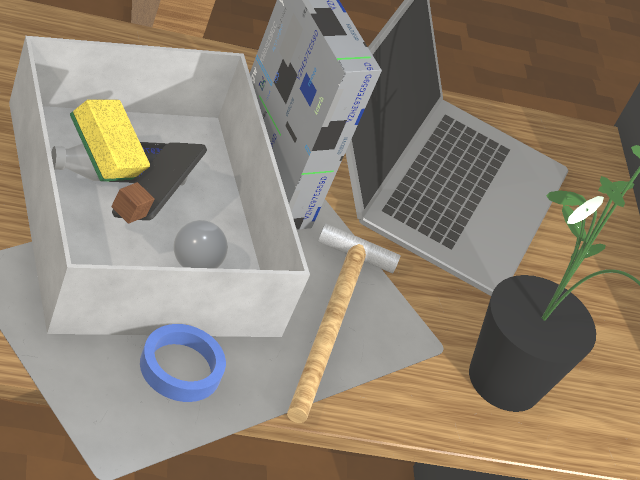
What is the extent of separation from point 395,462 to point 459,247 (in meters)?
1.06

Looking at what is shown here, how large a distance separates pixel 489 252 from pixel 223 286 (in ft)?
1.56

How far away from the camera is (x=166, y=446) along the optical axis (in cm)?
193.8

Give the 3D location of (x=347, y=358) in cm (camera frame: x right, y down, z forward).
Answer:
(3.5, 15.0, 212.1)

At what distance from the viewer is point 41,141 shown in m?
2.06

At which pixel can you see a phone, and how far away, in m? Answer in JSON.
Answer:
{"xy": [168, 173], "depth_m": 2.137}

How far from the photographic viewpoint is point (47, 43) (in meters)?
2.18

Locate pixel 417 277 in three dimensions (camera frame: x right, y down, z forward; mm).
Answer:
(132, 51, 2265)

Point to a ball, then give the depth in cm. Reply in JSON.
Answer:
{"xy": [200, 245], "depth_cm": 208.8}

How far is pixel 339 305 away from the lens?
214.5 cm

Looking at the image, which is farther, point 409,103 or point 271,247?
point 409,103

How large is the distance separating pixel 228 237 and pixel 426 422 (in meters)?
0.36

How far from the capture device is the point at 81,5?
3944 millimetres

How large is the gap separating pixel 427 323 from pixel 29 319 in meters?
0.53

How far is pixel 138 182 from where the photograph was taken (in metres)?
2.15

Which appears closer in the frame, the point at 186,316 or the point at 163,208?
the point at 186,316

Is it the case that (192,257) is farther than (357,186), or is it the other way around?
(357,186)

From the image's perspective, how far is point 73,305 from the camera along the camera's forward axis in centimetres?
196.9

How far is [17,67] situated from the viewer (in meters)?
2.30
